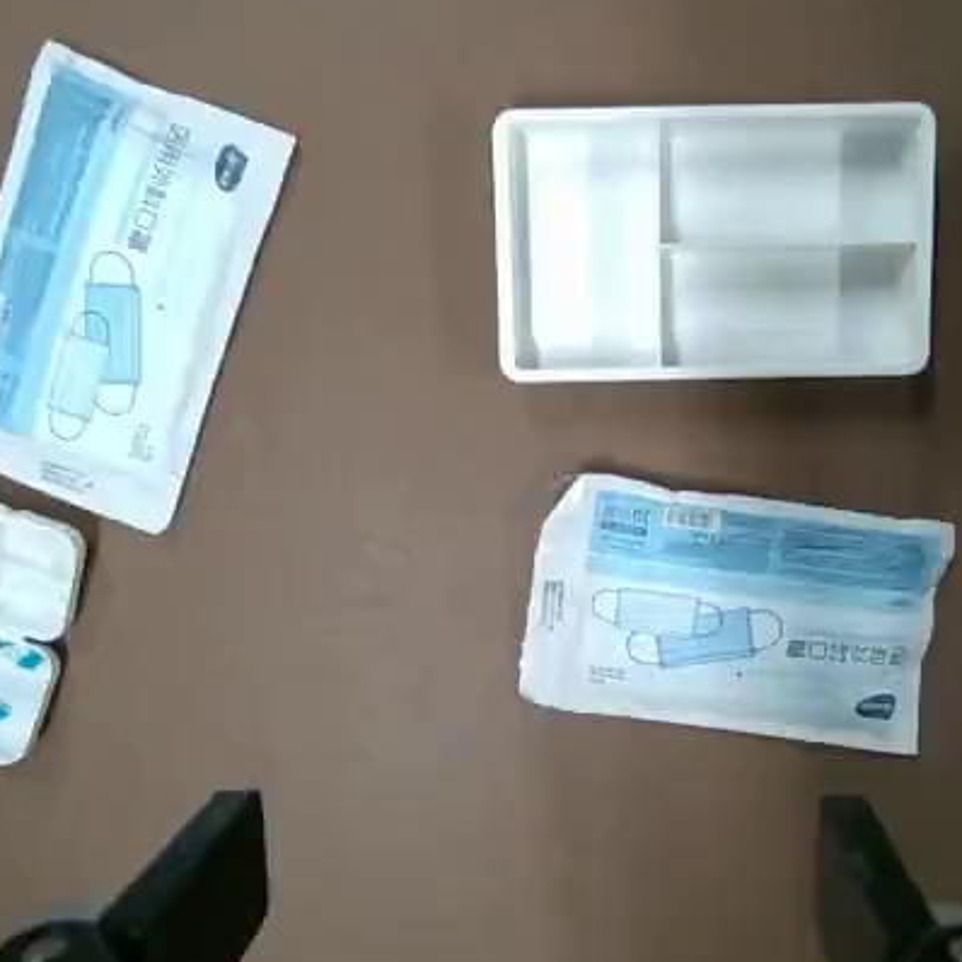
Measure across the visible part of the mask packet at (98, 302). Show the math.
Actual size ≈ 24.1 cm
Endpoints: (38, 488), (168, 93)
Size in pixels = √((168 - 38)² + (488 - 93)²) = 416 px
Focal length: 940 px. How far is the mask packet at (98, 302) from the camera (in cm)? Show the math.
Distance from the camera = focal length × actual size / size in pixels = 940 × 24.1 / 416 = 54.5 cm
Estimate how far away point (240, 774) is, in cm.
58.4
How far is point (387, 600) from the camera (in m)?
0.568
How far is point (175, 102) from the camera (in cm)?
52.4
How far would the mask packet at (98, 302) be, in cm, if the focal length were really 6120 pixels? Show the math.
Distance from the camera = focal length × actual size / size in pixels = 6120 × 24.1 / 416 = 354.5 cm
